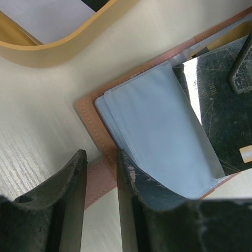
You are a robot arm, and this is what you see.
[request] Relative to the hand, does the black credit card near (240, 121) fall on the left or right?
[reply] right
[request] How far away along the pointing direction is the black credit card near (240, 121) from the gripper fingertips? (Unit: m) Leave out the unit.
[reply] 0.018
